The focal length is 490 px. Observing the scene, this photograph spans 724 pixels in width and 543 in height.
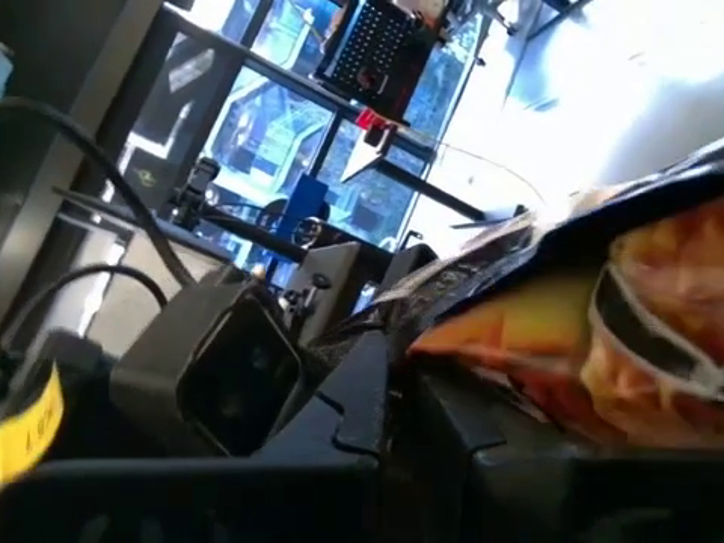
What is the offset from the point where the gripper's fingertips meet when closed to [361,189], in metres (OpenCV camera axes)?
(-0.016, -0.642, 3.606)

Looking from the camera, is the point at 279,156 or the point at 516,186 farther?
the point at 279,156

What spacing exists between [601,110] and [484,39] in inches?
82.69

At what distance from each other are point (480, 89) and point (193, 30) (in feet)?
7.132

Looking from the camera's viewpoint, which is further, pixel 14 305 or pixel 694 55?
pixel 14 305

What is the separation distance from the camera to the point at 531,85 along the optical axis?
10.092 feet

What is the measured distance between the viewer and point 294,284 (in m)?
1.205

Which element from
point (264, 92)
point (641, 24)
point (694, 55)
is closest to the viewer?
point (694, 55)

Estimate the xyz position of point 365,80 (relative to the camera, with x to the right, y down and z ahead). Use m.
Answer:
(0.015, -0.860, 2.199)

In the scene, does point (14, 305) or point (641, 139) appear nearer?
point (641, 139)

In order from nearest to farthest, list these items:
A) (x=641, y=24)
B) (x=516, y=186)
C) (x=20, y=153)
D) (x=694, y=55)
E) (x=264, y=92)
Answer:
1. (x=694, y=55)
2. (x=641, y=24)
3. (x=516, y=186)
4. (x=20, y=153)
5. (x=264, y=92)

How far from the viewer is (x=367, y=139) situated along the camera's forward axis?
2414 millimetres

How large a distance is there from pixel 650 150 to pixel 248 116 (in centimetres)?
273.9

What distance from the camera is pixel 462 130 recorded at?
373.5 centimetres

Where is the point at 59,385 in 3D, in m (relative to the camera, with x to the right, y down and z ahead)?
(-0.107, 0.040, 0.169)

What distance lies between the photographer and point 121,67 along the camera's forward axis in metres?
3.255

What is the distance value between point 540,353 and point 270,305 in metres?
0.102

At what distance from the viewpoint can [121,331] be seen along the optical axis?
10.226ft

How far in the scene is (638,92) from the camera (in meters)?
2.067

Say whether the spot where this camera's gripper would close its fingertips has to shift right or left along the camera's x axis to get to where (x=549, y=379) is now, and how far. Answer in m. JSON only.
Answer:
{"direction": "right", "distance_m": 0.026}

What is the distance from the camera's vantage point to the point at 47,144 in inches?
122.63

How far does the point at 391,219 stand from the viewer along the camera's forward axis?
381.1 centimetres

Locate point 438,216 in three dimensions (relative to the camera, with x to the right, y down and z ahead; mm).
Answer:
(532, -387, 3454)

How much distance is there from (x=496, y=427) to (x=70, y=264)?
3727 mm

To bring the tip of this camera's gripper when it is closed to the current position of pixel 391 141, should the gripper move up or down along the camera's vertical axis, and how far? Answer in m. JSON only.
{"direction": "up", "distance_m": 0.635}

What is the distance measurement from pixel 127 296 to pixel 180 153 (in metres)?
1.094

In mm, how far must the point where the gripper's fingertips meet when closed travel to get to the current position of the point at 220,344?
66
